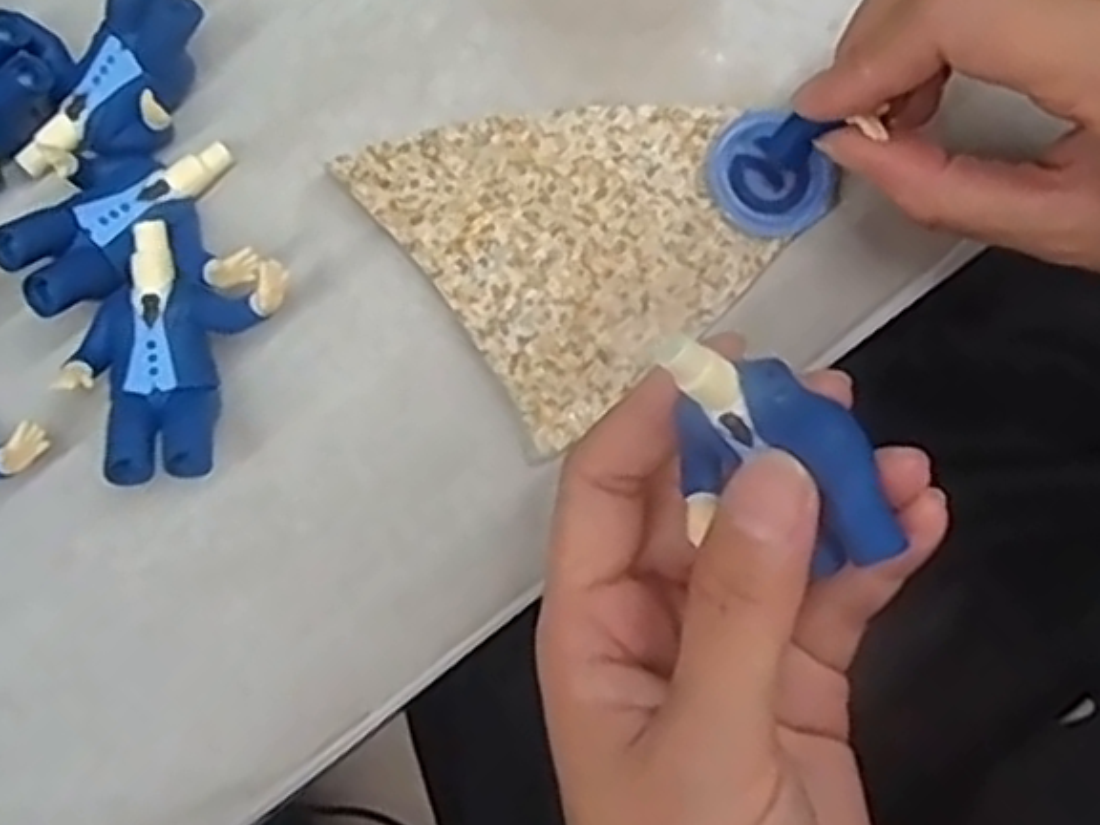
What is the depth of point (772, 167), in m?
0.269
